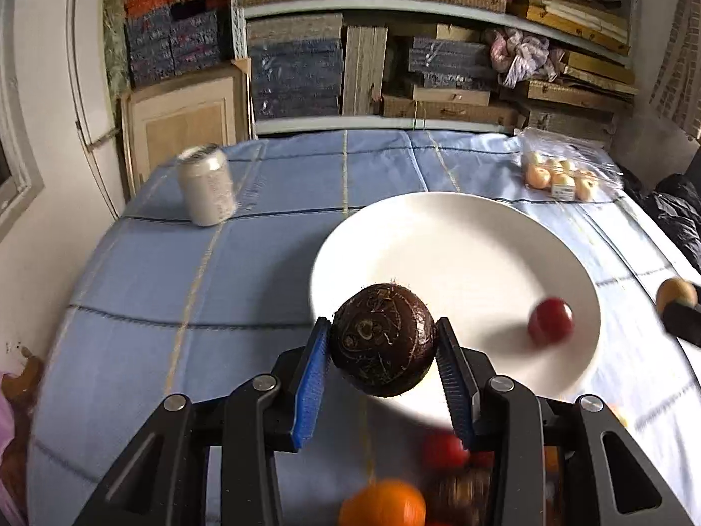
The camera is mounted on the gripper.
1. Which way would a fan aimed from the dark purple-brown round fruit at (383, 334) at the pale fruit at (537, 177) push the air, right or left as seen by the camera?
Right
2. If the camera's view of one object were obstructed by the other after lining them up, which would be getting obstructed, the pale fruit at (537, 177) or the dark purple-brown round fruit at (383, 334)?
The pale fruit
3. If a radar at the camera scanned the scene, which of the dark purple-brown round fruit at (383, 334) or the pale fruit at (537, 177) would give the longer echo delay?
The pale fruit
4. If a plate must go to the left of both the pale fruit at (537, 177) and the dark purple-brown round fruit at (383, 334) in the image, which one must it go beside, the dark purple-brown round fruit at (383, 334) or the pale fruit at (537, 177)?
The dark purple-brown round fruit
